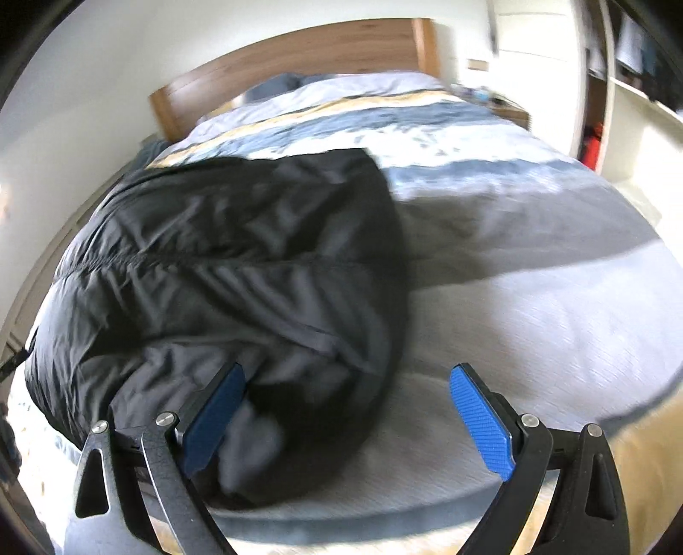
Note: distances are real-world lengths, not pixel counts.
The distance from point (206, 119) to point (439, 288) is 66 inches.
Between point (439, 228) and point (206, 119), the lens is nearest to point (439, 228).
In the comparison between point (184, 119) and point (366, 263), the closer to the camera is point (366, 263).
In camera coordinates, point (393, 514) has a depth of 5 inches.
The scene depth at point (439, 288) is 9 inches.
